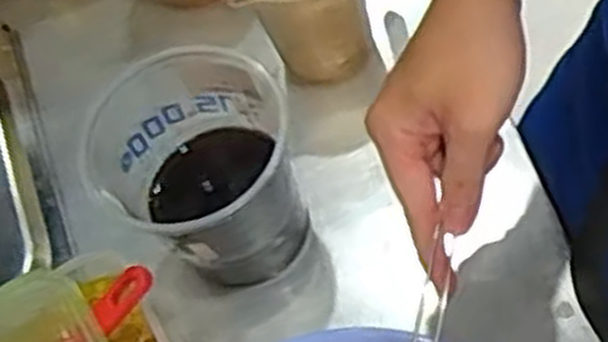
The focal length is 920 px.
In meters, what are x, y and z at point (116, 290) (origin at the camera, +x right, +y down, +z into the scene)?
(-0.104, 0.067, 0.557)

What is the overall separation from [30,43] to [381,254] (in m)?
0.32

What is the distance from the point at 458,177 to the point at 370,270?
0.23 meters

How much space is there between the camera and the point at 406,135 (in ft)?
1.41

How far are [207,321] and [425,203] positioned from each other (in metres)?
0.22

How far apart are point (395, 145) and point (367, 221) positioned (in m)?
0.22

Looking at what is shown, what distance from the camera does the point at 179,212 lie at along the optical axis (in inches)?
24.87

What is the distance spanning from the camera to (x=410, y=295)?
0.65 m

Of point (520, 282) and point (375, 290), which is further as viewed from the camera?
point (375, 290)

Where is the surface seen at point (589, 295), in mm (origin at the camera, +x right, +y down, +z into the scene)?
(135, 60, 424)

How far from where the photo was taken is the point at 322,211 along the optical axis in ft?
2.08

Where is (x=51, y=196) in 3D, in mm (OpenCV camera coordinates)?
(-171, 16, 676)

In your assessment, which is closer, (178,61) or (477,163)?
(477,163)

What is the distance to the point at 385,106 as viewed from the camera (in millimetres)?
430

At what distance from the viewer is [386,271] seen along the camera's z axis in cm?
64.9

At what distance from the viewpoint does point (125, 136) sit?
56.7cm

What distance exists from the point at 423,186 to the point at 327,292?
0.18 metres

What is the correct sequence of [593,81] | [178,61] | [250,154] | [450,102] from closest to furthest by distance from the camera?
[450,102] < [593,81] < [178,61] < [250,154]

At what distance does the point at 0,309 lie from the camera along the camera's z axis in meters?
0.56

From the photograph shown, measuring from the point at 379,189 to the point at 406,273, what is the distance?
0.06 metres

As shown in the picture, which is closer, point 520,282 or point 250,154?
point 520,282

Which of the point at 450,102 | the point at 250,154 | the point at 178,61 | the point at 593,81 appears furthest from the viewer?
the point at 250,154

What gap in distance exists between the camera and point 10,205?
2.303ft
